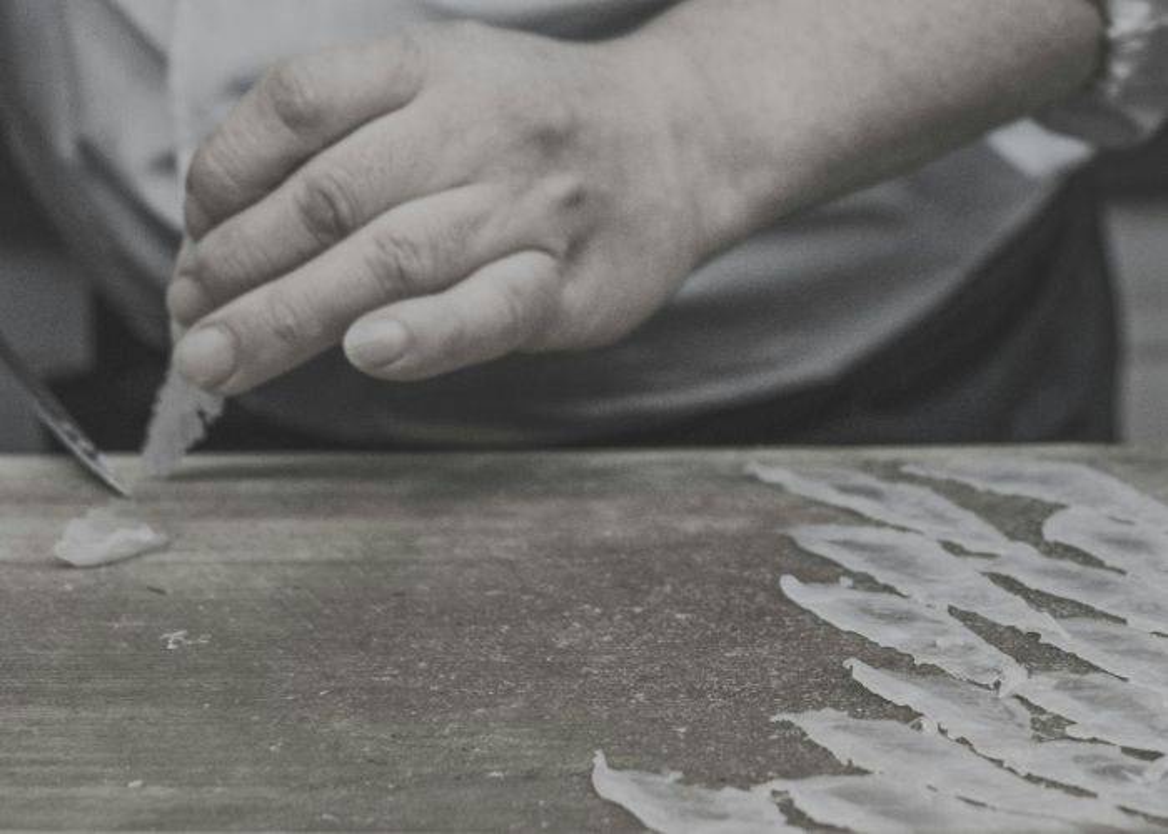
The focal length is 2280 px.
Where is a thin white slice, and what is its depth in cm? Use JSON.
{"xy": [946, 769], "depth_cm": 55.2}
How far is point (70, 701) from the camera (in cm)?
59.1
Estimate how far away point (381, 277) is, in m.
0.70
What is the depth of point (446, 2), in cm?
79.8
